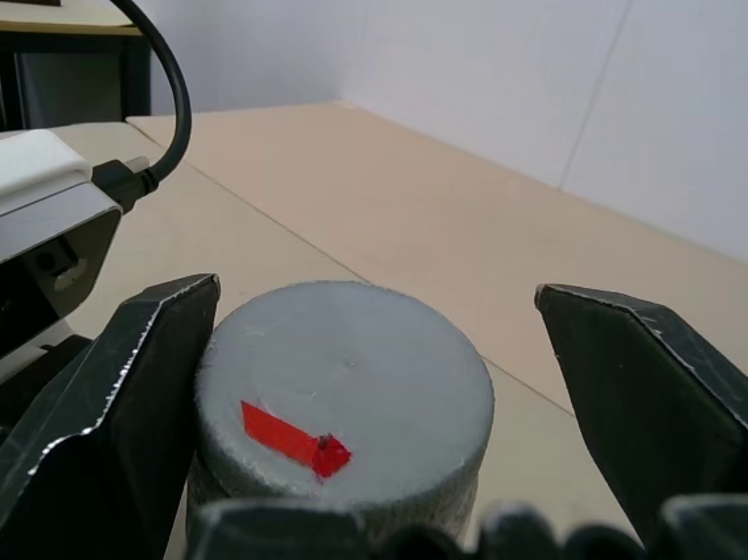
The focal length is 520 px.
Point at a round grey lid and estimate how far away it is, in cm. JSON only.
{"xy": [353, 362], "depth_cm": 8.3}
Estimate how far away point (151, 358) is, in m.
0.067
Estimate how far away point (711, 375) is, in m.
0.062
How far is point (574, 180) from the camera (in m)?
0.662
